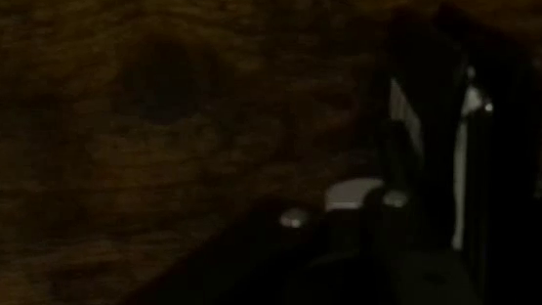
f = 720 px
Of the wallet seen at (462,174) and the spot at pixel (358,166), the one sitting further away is the spot at pixel (358,166).
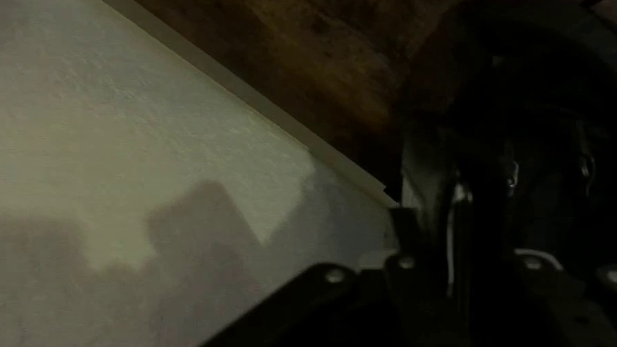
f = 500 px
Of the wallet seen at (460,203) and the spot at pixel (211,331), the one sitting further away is the spot at pixel (211,331).
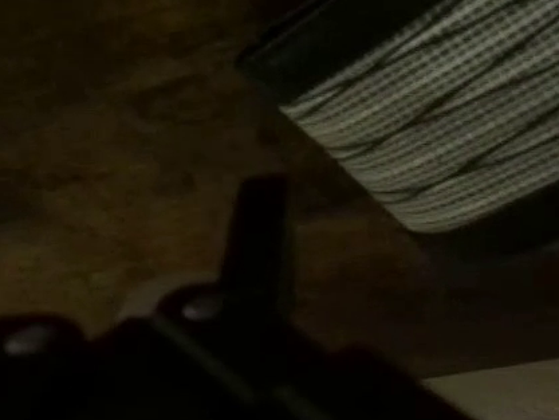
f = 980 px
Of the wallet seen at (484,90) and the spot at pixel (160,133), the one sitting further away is the spot at pixel (160,133).
